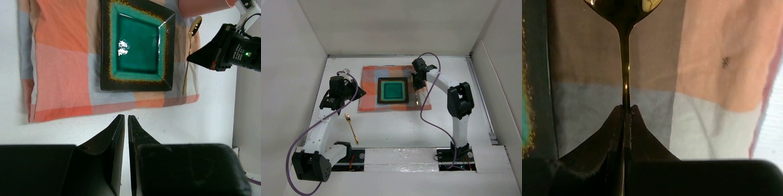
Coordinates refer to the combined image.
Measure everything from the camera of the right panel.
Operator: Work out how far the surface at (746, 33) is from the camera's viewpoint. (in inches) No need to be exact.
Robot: approximately 6 inches
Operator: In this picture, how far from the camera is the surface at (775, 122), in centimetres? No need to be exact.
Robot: approximately 20 centimetres
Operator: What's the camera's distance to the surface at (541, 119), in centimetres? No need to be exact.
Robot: approximately 18 centimetres
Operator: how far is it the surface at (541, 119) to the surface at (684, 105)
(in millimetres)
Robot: approximately 98 millimetres
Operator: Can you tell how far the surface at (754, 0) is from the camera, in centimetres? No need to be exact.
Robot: approximately 14 centimetres
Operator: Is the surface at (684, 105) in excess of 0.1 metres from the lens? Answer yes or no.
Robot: yes
